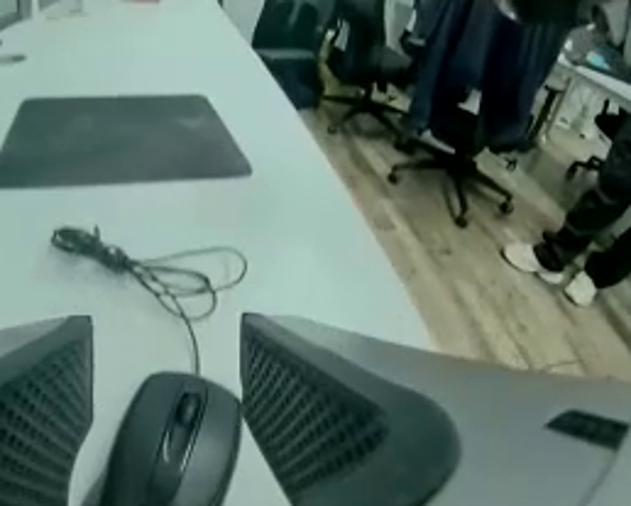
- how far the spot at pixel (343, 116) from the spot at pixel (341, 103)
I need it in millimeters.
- About 185 millimeters.
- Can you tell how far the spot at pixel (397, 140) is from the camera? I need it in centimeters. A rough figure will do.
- About 229 centimeters.
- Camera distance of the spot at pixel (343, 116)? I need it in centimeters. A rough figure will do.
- About 227 centimeters.
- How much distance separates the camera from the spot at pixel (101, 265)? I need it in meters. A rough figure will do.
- About 0.23 meters.
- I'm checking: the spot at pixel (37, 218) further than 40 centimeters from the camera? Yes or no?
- No.
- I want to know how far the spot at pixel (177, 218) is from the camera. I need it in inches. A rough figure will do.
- About 11 inches.
